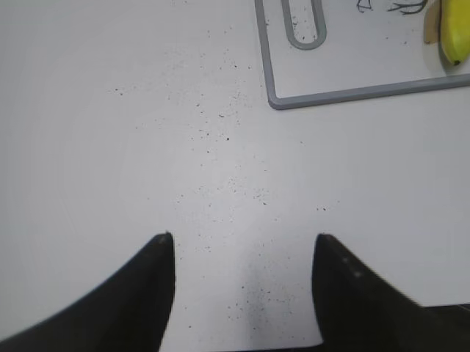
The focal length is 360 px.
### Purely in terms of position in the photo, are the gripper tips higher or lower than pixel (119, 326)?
The gripper tips are higher in the photo.

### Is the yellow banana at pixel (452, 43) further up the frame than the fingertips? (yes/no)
Yes.

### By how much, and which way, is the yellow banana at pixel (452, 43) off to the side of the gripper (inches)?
Should be 7.5 inches right.

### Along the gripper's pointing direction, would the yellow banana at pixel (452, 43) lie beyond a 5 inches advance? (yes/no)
yes

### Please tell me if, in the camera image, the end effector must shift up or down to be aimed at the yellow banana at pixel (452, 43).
It's up.

